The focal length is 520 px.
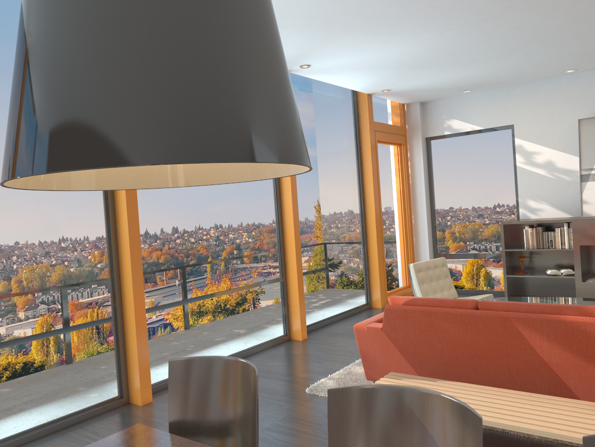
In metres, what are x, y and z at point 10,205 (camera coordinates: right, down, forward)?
(-2.06, -0.09, 3.70)

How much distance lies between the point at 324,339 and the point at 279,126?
5.42 metres

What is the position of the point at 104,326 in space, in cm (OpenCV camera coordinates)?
(-159, 89, 424)

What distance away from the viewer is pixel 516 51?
19.2 feet

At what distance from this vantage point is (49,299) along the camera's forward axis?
3.89 m

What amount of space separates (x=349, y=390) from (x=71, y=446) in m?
2.82

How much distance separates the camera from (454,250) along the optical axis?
8.41 meters

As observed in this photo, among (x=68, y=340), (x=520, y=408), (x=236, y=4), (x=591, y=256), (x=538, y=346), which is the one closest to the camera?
(x=236, y=4)

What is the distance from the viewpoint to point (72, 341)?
4.02 meters

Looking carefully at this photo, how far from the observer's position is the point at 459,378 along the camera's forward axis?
3.48m

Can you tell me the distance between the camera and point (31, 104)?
780 mm

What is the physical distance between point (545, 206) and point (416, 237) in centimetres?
201

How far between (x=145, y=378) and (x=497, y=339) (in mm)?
2798

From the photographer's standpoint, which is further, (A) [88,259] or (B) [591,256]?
(B) [591,256]

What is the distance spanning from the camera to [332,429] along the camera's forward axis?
1585mm

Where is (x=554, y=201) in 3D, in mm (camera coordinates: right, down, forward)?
(3689, -257, 7409)

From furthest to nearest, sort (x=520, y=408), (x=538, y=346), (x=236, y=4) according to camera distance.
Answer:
(x=538, y=346), (x=520, y=408), (x=236, y=4)

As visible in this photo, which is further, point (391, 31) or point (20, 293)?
point (391, 31)

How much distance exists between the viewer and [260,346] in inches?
224

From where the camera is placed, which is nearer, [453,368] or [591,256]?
[453,368]

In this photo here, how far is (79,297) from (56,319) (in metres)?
0.24

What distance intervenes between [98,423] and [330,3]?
374 centimetres

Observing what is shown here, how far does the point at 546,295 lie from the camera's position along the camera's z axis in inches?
291
